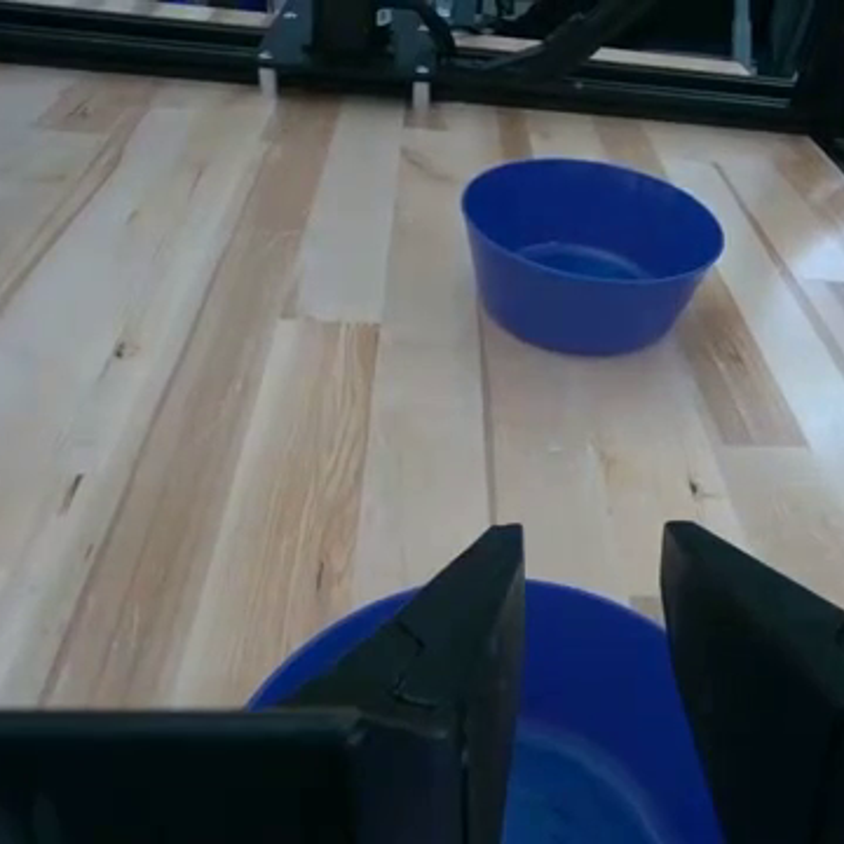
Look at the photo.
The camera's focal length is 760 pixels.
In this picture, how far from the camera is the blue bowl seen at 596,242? 40.5 cm
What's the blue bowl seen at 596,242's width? 11.0 cm
